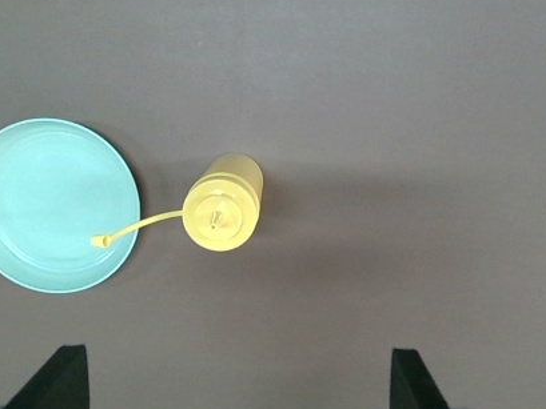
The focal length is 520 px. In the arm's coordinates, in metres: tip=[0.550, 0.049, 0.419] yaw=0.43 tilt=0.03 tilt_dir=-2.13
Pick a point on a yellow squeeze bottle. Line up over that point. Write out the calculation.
Yellow squeeze bottle: at (222, 201)
Spot straight below the gripper: (275, 177)
Error right in the picture ~ -0.037 m
Error up in the picture ~ 0.005 m (measured parallel to the ground, though from here the point appears below the landing spot)
Picture right, in the arm's axes = (cos(yaw), sin(yaw)) = (cos(0.43), sin(0.43)) = (0.909, 0.417)
Picture up, in the arm's axes = (-sin(yaw), cos(yaw)) = (-0.417, 0.909)
Move = error right * picture right + error up * picture up = -0.037 * (0.909, 0.417) + 0.005 * (-0.417, 0.909) = (-0.036, -0.011) m
New position = tip + move = (0.550, 0.049) + (-0.036, -0.011) = (0.514, 0.038) m
Distance to move = sqrt((-0.036)**2 + (-0.011)**2) = 0.038 m
Already lined up (within 0.02 m)? 0.038 >= 0.02, so no
